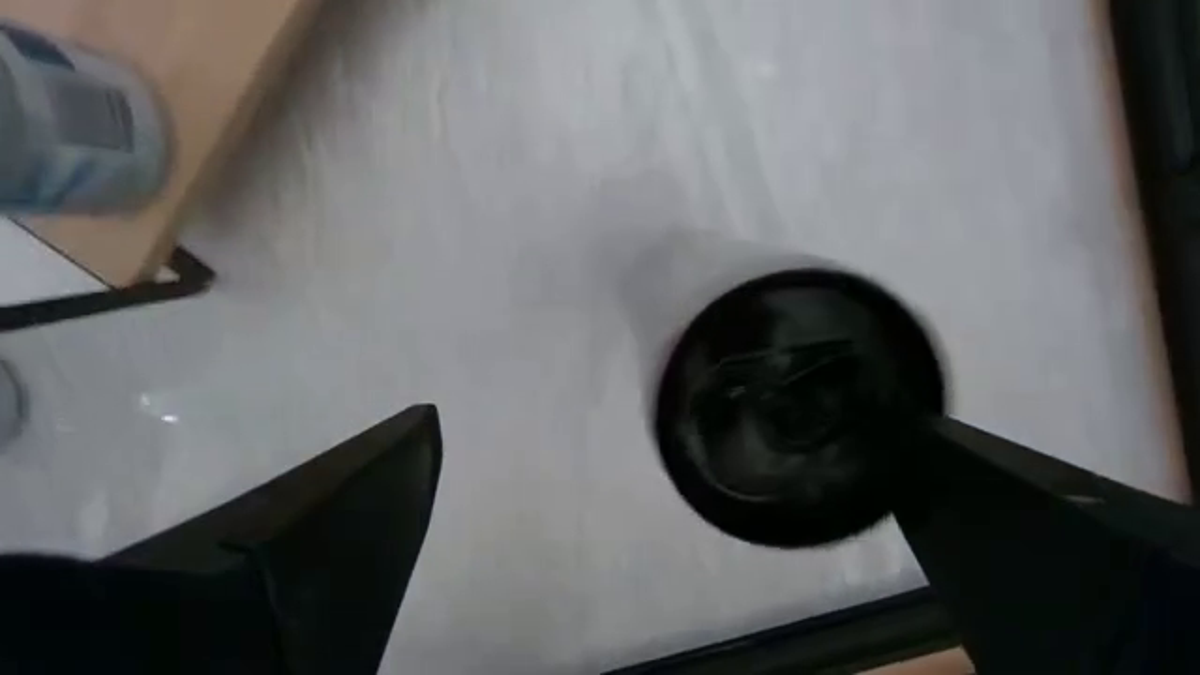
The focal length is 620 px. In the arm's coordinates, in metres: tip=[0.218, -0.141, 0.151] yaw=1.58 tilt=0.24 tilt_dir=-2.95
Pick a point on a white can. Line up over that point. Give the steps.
White can: pixel (85, 149)
Going straight down, the gripper lands at: (638, 339)
Error right in the picture ≈ -0.167 m
Error up in the picture ≈ 0.065 m
Picture right, in the arm's axes = (cos(yaw), sin(yaw)) = (cos(1.58), sin(1.58)) = (-0.009, 1.000)
Picture up, in the arm's axes = (-sin(yaw), cos(yaw)) = (-1.000, -0.009)
Move = error right × picture right + error up × picture up = -0.167 × (-0.009, 1.000) + 0.065 × (-1.000, -0.009) = (-0.063, -0.168) m
Goal = tip + move = (0.218, -0.141) + (-0.063, -0.168) = (0.155, -0.309) m
Length of the move = √((-0.063)² + (-0.168)²) = 0.179 m
Lined up to begin with (within 0.02 m)? 0.179 ≥ 0.02, so no
